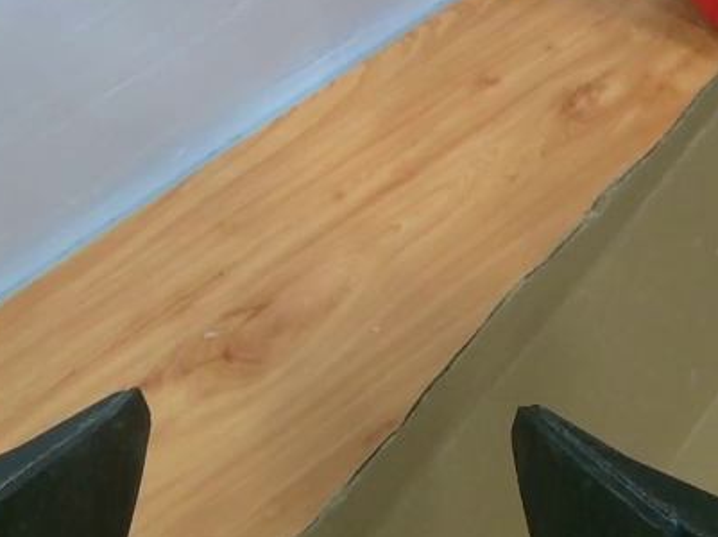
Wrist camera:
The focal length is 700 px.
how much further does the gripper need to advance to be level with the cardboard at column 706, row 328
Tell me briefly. I'd say 4.4 inches.
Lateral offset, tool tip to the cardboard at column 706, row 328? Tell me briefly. About 6.3 inches right.
